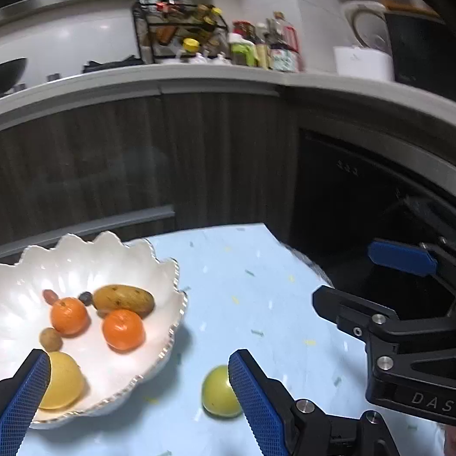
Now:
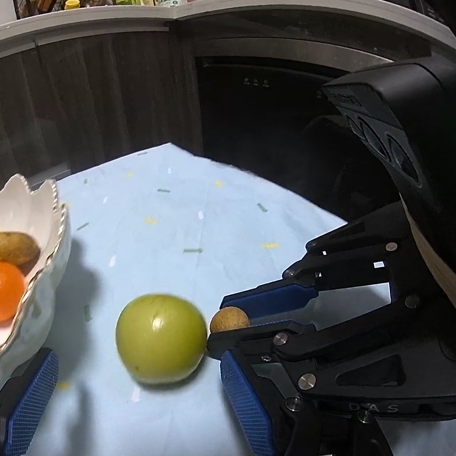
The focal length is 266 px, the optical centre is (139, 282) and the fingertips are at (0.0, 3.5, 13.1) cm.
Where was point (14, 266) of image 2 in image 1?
[136, 314]
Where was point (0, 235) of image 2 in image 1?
[131, 290]
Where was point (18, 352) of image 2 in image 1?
[145, 381]
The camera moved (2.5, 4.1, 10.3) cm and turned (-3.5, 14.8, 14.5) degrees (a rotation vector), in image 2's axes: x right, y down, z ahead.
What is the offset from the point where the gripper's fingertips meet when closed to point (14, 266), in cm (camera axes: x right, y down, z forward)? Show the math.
Match in image 1: (136, 314)
Lens distortion: too large to triangulate
Depth by eye ≈ 18.3 cm
Right of the camera ≈ -9.4 cm
Down from the camera ≈ -1.2 cm
Offset = (right, down, depth) - fingertips = (-9.4, -1.2, 18.3) - (0.0, 3.5, 13.1) = (-9.4, -4.7, 5.2) cm
Is that point where the fingertips would close? no
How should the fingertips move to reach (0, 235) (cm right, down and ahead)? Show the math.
Match in image 1: (131, 290)
Lens distortion: too large to triangulate
Depth by eye ≈ 18.8 cm
Right of the camera ≈ -11.0 cm
Down from the camera ≈ -3.7 cm
Offset = (right, down, depth) - fingertips = (-11.0, -3.7, 18.8) - (0.0, 3.5, 13.1) = (-11.0, -7.2, 5.7) cm
Is that point where the fingertips would close? no
